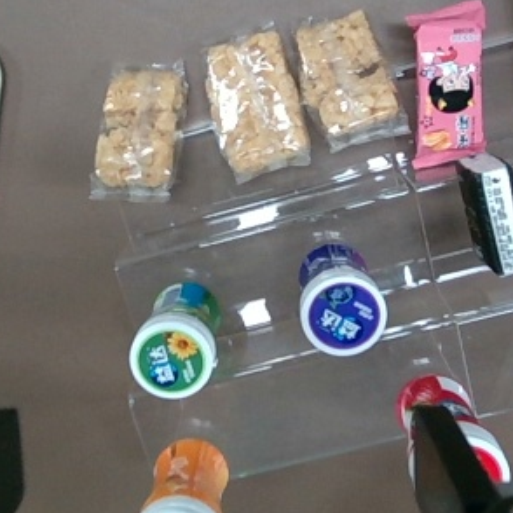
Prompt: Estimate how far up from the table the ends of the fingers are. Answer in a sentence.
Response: The drop is 43.1 cm.

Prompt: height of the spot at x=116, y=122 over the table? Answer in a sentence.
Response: It's 3.5 cm up.

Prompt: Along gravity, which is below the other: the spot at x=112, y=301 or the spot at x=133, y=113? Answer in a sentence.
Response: It's the spot at x=112, y=301.

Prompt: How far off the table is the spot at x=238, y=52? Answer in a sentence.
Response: It's 2.5 cm up.

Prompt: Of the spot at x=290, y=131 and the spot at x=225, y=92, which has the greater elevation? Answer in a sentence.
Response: The spot at x=290, y=131 is higher.

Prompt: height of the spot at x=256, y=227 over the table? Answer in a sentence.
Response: Its height is 0.0 cm.

